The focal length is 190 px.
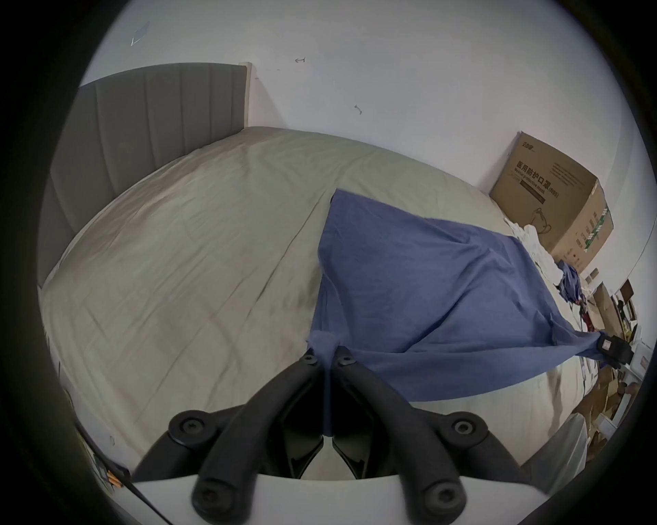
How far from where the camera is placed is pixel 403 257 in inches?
10.99

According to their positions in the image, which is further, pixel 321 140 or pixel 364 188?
pixel 321 140

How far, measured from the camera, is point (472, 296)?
245 mm

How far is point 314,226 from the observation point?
309mm

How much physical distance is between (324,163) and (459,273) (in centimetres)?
45.2

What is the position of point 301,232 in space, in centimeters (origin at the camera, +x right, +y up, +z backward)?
(-4.2, 4.7, -29.3)

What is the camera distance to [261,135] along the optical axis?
0.69m

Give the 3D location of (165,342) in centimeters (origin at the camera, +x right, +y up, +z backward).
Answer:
(-17.1, -8.3, -14.4)

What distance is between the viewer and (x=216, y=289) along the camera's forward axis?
0.660 feet

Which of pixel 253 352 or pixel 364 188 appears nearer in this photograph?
pixel 253 352

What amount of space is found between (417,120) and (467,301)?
0.96 m

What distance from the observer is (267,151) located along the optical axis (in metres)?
0.53

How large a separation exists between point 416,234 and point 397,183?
0.915 ft

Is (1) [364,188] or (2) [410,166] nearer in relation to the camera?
(1) [364,188]

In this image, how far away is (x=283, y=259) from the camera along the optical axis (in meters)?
0.25

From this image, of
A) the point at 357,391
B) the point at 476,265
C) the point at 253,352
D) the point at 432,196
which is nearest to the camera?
the point at 357,391

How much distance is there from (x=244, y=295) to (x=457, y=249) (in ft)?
1.20

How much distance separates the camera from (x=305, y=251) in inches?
10.56

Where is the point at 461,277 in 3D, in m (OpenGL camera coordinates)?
(0.217, -0.023, -0.271)

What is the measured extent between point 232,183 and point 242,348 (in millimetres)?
345

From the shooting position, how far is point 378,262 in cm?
26.3

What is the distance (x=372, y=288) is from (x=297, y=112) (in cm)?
101.3

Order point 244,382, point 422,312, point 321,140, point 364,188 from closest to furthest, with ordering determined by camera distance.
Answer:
point 244,382, point 422,312, point 364,188, point 321,140
